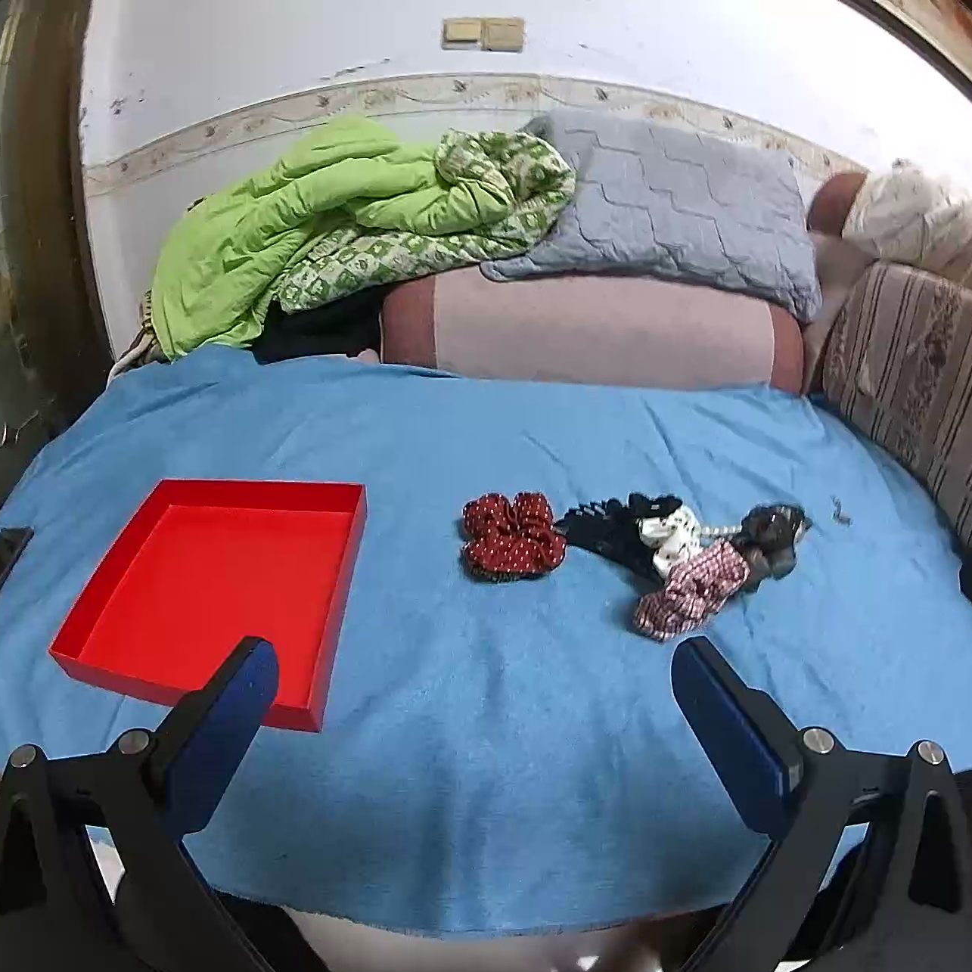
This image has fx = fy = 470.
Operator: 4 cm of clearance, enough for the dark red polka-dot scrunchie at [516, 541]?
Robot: No.
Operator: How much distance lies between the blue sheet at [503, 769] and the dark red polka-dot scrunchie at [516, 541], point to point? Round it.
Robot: About 18 cm.
